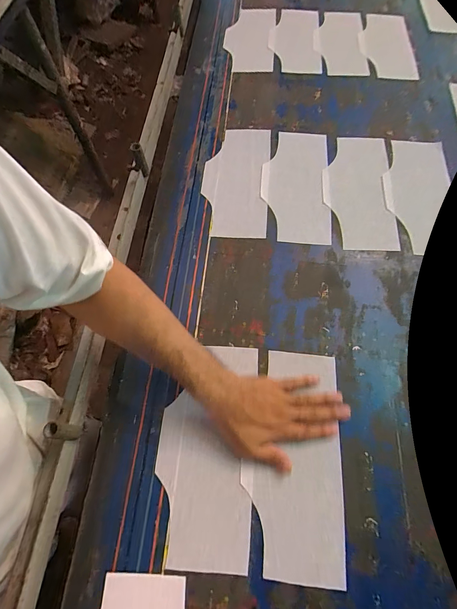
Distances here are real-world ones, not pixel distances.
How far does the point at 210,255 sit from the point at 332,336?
0.842ft

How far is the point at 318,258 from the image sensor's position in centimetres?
55.8

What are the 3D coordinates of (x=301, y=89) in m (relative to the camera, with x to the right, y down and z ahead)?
(0.176, -0.521, 0.751)

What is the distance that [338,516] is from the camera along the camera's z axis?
39.7cm

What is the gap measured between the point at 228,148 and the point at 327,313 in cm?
41.9

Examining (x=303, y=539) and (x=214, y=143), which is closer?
(x=303, y=539)

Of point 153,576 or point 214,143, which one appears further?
point 214,143

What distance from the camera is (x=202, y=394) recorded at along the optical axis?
0.40 metres

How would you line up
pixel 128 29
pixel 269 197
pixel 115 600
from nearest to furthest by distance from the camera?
pixel 115 600, pixel 269 197, pixel 128 29

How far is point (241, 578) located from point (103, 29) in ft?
9.67

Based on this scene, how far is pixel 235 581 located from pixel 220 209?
1.879ft

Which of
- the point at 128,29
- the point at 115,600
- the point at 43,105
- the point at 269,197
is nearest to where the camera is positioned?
the point at 115,600

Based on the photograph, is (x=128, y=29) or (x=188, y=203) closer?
(x=188, y=203)

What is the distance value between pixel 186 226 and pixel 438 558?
62.1 centimetres

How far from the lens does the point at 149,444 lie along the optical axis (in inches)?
17.66

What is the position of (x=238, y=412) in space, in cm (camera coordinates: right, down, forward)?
(1.3, 14.3, 40.8)

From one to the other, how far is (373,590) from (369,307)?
37.3 cm

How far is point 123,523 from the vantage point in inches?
16.31

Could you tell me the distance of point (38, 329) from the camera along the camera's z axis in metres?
1.39

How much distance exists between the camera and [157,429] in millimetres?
455

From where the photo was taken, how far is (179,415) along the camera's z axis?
0.46m

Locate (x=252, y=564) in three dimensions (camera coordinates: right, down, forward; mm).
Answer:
(30, 323, 384)

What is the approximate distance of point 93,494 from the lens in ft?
1.43
